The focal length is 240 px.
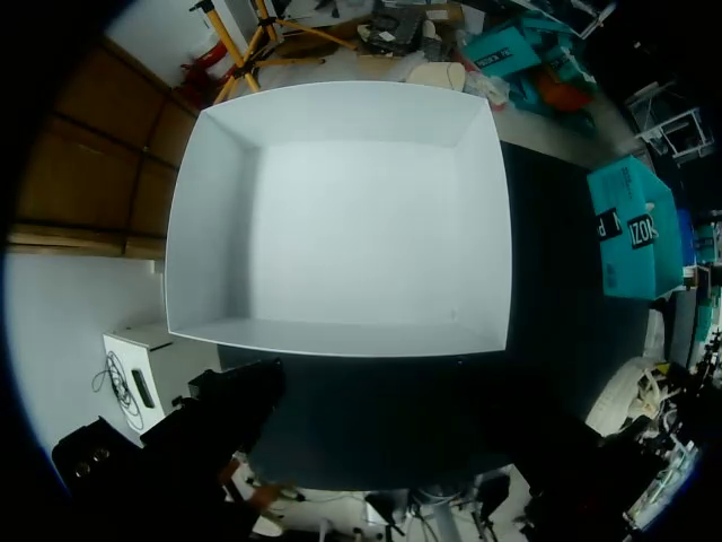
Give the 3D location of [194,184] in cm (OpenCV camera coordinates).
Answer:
(-22.8, -12.3, 23.5)

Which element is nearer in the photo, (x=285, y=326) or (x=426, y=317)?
(x=285, y=326)

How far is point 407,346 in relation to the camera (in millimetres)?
238

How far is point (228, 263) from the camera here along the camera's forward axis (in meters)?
0.339

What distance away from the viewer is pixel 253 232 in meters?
0.342

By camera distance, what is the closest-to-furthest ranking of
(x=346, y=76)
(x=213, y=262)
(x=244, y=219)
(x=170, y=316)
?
(x=170, y=316), (x=213, y=262), (x=244, y=219), (x=346, y=76)

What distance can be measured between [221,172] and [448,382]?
0.488m

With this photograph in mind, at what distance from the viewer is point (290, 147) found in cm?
34.1

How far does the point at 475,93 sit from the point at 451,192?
1247 millimetres

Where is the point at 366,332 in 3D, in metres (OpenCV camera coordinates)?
(-0.002, 0.068, 0.295)

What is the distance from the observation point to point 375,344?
0.796 ft

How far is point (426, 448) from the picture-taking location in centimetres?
34.6

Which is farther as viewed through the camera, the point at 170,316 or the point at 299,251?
the point at 299,251

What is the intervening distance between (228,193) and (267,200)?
7.1cm

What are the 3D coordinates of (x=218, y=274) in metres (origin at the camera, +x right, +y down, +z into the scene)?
(-0.229, -0.005, 0.314)

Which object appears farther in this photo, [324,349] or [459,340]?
[459,340]

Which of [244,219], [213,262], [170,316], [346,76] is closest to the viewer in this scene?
[170,316]

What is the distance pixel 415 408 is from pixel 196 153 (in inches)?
19.75

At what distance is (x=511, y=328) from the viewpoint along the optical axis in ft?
1.131

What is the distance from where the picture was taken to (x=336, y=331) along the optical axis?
0.297 meters

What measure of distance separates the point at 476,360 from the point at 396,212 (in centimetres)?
26.8

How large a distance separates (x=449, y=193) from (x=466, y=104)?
0.488 ft

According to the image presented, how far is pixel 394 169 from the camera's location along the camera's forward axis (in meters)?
0.342
